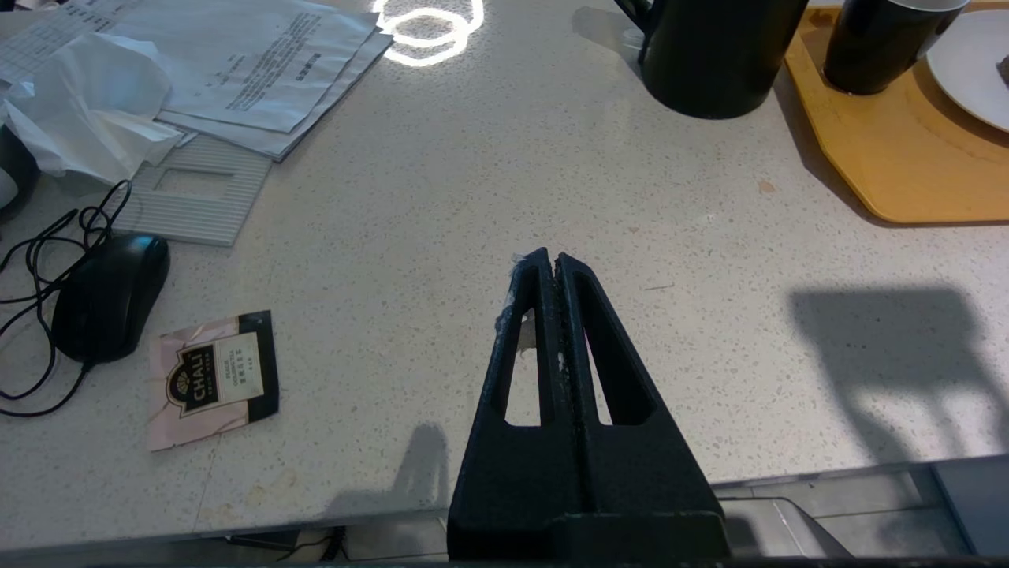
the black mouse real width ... 65 mm
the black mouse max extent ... 107 mm
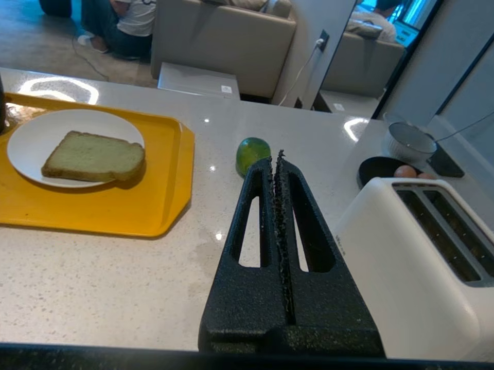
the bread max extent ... 137 mm
